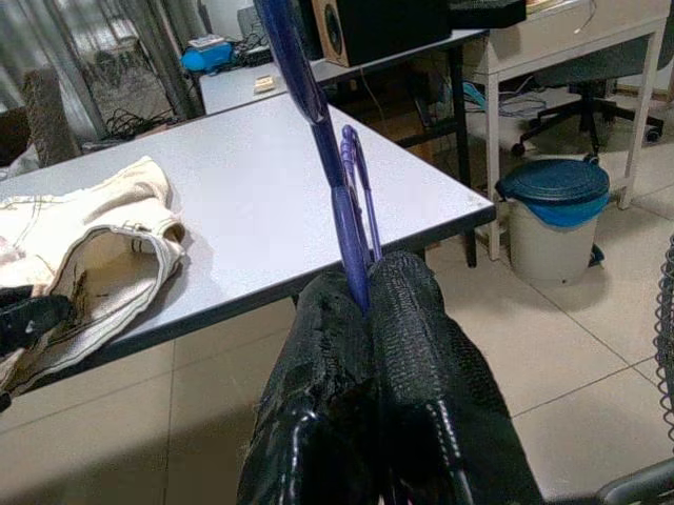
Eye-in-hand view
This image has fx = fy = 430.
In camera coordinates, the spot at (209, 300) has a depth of 0.32 m.
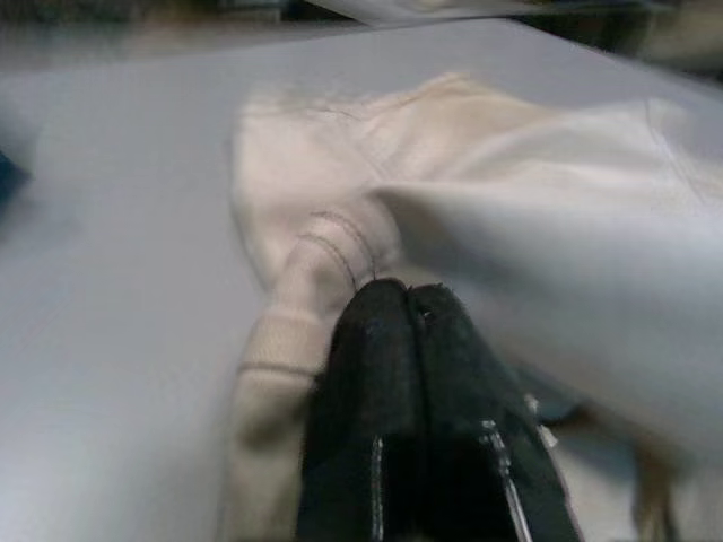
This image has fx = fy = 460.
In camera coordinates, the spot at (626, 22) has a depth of 0.97 m.
